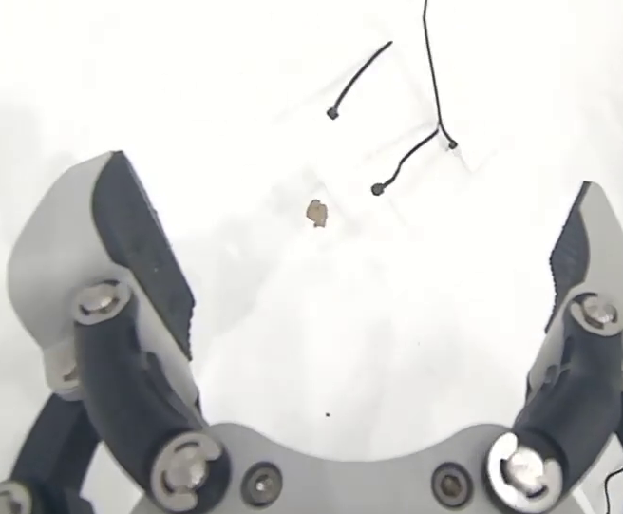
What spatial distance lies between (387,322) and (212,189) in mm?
115

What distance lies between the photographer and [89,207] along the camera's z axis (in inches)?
3.85

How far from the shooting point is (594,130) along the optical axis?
0.336 metres

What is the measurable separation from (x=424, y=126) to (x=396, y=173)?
0.118ft

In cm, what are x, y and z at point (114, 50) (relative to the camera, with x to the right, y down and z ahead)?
(-8.3, -8.5, 18.2)

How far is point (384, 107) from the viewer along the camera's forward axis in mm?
244

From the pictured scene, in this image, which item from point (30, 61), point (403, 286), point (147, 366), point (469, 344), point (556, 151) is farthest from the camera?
point (556, 151)

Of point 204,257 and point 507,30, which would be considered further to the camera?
point 507,30

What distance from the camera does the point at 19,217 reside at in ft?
0.568

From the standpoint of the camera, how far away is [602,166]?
34.0cm

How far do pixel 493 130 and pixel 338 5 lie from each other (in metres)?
0.132

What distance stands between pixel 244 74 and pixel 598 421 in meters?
0.193

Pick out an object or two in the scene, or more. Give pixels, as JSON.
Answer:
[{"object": "shorter zip tie", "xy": [358, 74]}]

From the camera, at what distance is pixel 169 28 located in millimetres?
191

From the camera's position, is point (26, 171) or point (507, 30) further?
point (507, 30)

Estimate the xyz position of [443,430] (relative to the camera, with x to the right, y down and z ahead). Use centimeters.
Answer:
(7.3, 9.6, 26.8)

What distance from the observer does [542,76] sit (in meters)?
0.305

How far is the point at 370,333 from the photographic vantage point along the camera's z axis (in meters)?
0.245
